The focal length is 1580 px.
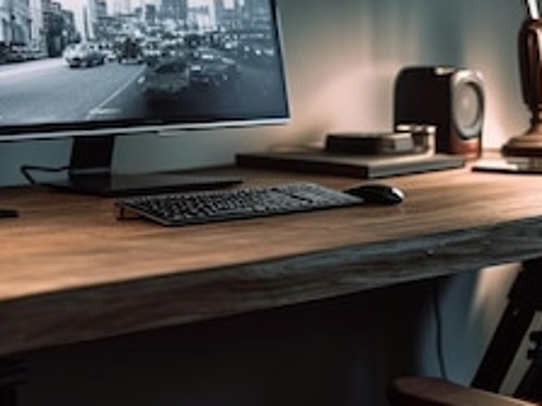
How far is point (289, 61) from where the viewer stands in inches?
129

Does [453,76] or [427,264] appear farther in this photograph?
[453,76]

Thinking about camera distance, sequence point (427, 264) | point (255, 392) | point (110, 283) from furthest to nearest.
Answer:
point (255, 392)
point (427, 264)
point (110, 283)

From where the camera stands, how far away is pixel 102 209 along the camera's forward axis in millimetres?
2485

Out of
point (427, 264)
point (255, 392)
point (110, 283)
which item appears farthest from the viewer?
point (255, 392)

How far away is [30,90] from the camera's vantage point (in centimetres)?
257

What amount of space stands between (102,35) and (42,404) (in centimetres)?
71

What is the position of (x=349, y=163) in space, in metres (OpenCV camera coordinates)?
(0.15, -0.07, 2.95)

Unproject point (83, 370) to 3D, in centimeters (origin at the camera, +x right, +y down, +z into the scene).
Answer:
(-35, 31, 297)

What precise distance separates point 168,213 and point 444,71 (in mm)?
1146

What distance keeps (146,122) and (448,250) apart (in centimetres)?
69

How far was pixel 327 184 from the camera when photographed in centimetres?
284

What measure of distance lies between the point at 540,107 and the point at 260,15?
739 millimetres

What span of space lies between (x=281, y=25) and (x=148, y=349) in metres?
0.72

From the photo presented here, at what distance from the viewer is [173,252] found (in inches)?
80.3

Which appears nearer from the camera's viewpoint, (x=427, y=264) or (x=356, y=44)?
(x=427, y=264)

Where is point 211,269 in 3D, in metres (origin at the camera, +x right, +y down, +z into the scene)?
(-0.07, 0.08, 1.94)

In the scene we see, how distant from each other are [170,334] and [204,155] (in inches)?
14.1

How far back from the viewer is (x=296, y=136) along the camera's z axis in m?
3.33

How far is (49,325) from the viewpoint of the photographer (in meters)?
1.76

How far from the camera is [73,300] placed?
5.85 feet

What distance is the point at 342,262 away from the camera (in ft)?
6.94

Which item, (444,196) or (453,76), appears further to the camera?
(453,76)
